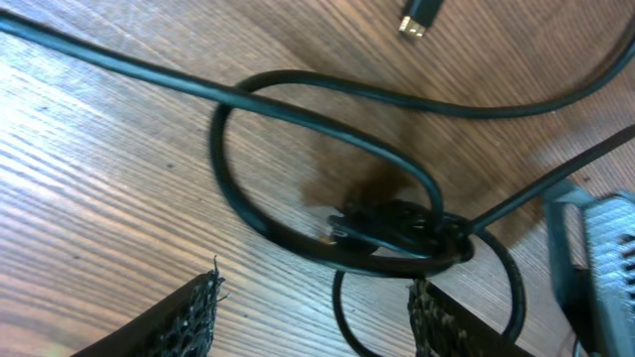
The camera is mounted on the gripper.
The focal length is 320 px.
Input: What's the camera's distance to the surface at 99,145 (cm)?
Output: 14.2 cm
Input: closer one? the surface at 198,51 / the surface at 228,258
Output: the surface at 198,51
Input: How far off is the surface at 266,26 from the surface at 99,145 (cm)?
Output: 9.0 cm
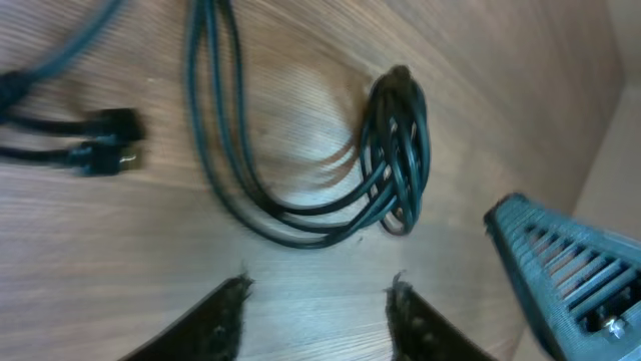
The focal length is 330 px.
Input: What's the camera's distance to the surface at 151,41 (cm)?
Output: 15.0 cm
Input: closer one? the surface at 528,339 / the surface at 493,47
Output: the surface at 493,47
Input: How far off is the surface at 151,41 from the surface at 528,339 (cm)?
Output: 94.5 cm
